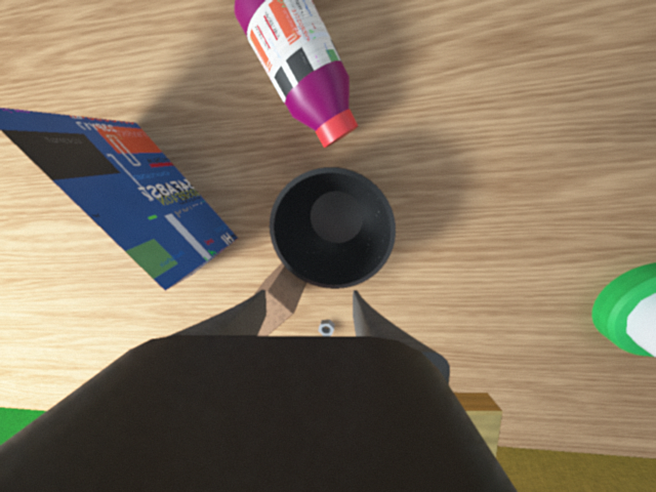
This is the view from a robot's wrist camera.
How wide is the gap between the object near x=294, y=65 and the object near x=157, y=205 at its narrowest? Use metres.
0.124
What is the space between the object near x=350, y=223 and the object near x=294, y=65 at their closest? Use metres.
0.015
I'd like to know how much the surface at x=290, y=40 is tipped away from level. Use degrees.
4
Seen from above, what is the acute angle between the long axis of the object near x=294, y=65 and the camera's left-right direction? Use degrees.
59
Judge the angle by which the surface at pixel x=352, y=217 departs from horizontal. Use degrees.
0
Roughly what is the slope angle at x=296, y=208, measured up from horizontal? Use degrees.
55
